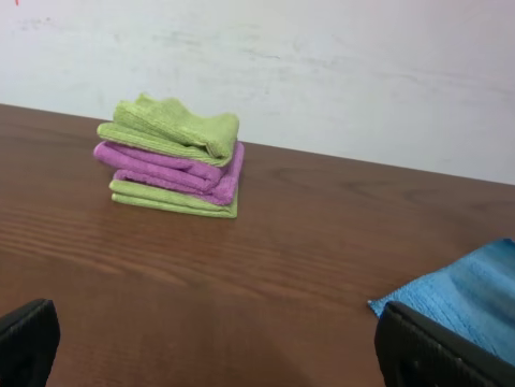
(1) Distance from the jaw tips to the light green cloth seen at [155, 127] along the approach axis? (in metres) Answer in JSON.
Solution: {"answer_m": 0.311}
(2) Which way is the light green cloth seen at [155, 127] from the fingertips, left or right, and how far? (in metres) Answer in JSON. Use signs: + is left.
Solution: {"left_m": 0.066}
(3) What's the along-axis gap between the gripper tips and the blue cloth seen at [486, 296]? (in metres) Answer in JSON.
Solution: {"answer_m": 0.205}
(4) The blue cloth seen at [486, 296], left of the hand or right of it? Answer in JSON.
Solution: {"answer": "right"}
